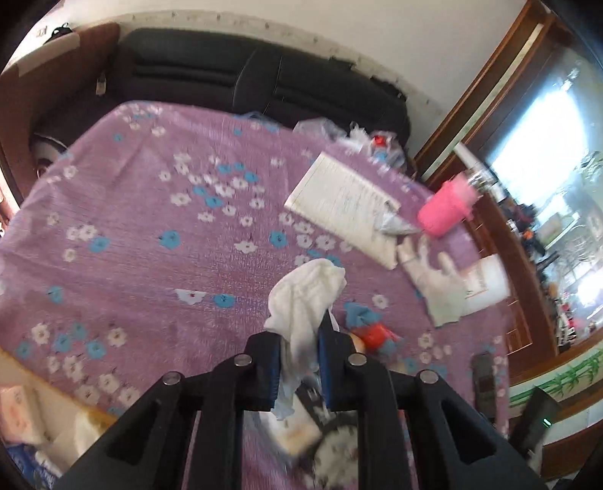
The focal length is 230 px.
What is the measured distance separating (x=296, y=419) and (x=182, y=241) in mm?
206

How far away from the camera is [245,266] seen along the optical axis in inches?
9.69

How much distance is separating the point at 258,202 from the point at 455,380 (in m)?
0.412

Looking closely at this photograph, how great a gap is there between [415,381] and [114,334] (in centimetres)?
22.7

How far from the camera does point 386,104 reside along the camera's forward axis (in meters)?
1.141

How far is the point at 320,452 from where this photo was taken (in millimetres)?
121

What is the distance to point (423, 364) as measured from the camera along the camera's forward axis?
0.858ft

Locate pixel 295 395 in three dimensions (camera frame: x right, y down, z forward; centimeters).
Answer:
(-0.4, 11.1, 14.7)

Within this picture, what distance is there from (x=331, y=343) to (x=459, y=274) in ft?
1.146

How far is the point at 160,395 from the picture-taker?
0.169 feet

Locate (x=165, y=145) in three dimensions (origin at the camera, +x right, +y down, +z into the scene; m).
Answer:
(-0.217, -0.162, 0.306)

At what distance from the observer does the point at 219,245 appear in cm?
24.8

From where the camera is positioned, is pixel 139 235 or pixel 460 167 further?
pixel 460 167

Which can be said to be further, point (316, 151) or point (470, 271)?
point (316, 151)

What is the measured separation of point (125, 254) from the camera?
0.638ft

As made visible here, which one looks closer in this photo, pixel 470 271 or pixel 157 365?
pixel 157 365

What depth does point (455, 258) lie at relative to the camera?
433 mm

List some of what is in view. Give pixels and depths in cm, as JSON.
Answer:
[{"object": "purple flower tablecloth", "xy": [149, 241], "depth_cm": 21.5}]
